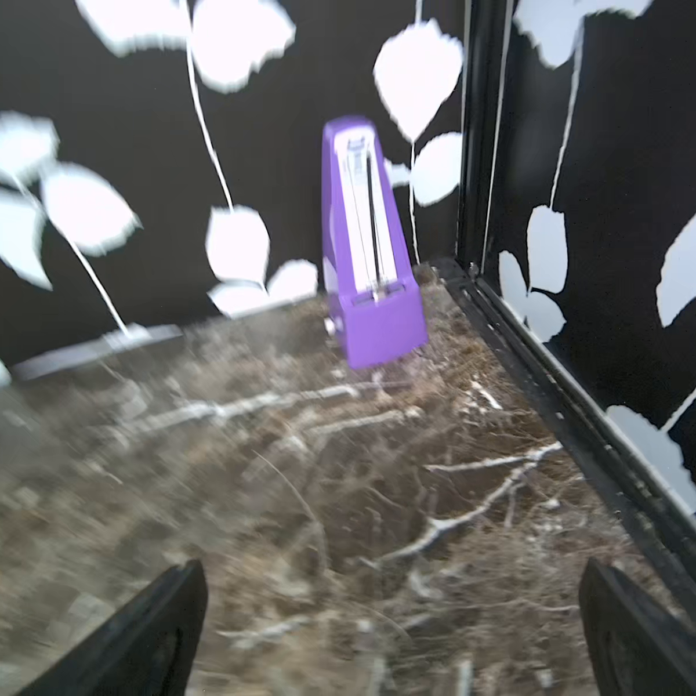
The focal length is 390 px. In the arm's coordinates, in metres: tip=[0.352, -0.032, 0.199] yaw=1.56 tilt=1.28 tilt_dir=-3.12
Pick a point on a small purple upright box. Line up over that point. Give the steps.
Small purple upright box: pixel (372, 260)
Spot straight below the gripper: below the image
Gap right in the image ≈ -0.024 m
Gap up in the image ≈ 0.273 m
Image right, in the arm's axes = (cos(yaw), sin(yaw)) = (cos(1.56), sin(1.56)) = (0.011, 1.000)
Image up, in the arm's axes = (-sin(yaw), cos(yaw)) = (-1.000, 0.011)
Move = gap right × image right + gap up × image up = -0.024 × (0.011, 1.000) + 0.273 × (-1.000, 0.011) = (-0.273, -0.021) m
New position = tip + move = (0.352, -0.032) + (-0.273, -0.021) = (0.079, -0.053) m
Distance to move = √((-0.273)² + (-0.021)²) = 0.274 m
Lined up already (within 0.02 m)? 0.274 ≥ 0.02, so no
